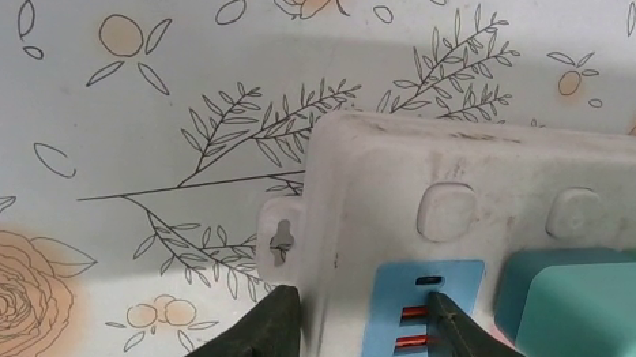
[INFO] gripper advance to level with the power strip at pixel (421, 191): 0.4 inches
[INFO] L/R of the power strip at pixel (421, 191) w.r.t. gripper: Right
